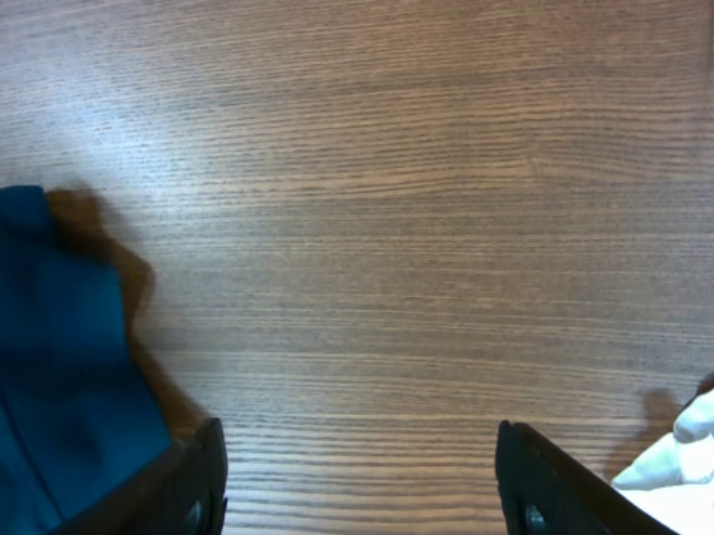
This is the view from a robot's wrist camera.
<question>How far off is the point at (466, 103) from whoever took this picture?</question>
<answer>230mm</answer>
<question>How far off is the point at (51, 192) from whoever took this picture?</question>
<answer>280mm</answer>
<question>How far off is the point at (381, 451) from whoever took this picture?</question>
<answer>266mm</answer>
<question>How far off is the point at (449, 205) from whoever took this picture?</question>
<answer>239mm</answer>
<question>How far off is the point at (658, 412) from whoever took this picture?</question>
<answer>235mm</answer>
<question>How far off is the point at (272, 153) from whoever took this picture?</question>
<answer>252mm</answer>
